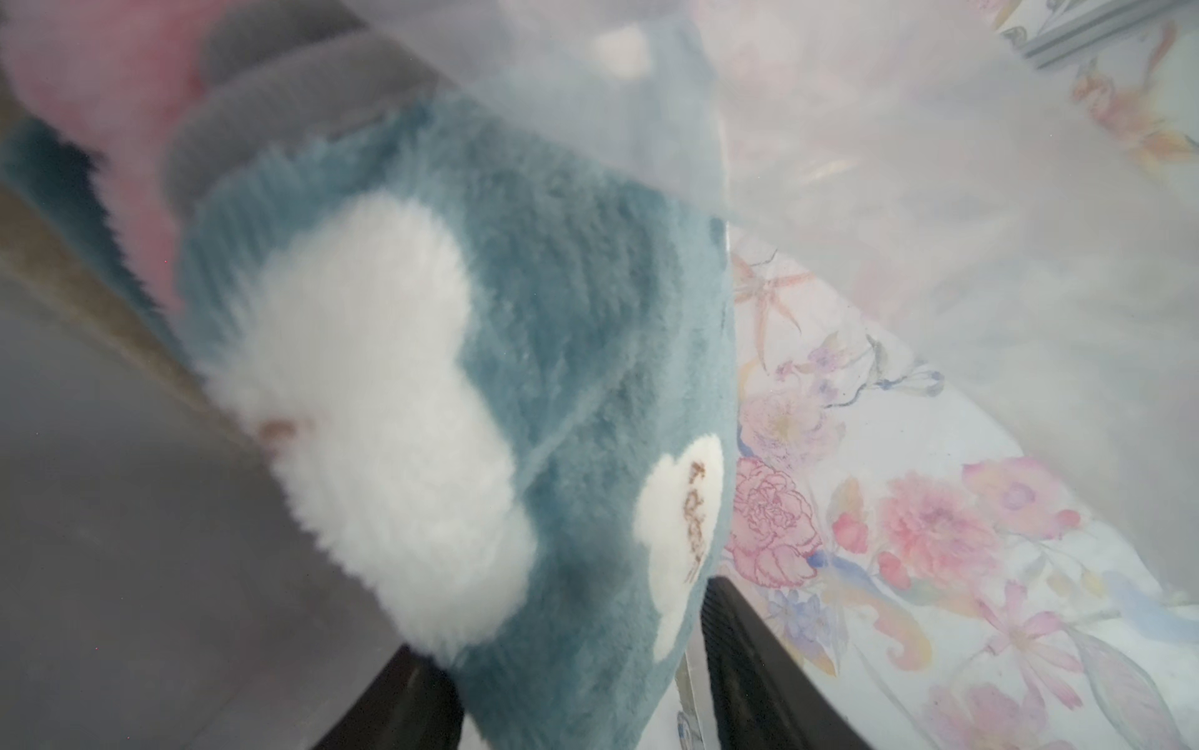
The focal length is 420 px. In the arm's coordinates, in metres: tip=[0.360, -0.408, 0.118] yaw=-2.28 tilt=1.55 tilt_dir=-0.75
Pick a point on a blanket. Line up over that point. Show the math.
Blanket: pixel (551, 325)
Spot straight below the gripper: (256, 705)
Offset right in the image: about -0.061 m (measured parallel to the ground, though from here the point appears right of the landing spot)
Offset up in the image: about 0.002 m
Image right, in the arm's axes = (cos(yaw), sin(yaw)) = (cos(-2.28), sin(-2.28)) = (-0.651, -0.759)
Image up, in the arm's axes = (-sin(yaw), cos(yaw)) = (0.759, -0.651)
Move = offset right * image right + offset up * image up = -0.061 * (-0.651, -0.759) + 0.002 * (0.759, -0.651) = (0.041, 0.045) m
New position = tip + move = (0.360, -0.408) + (0.041, 0.045) = (0.401, -0.363) m
Distance to move = sqrt(0.041^2 + 0.045^2) = 0.061 m
Already lined up (within 0.02 m)? 0.061 >= 0.02, so no
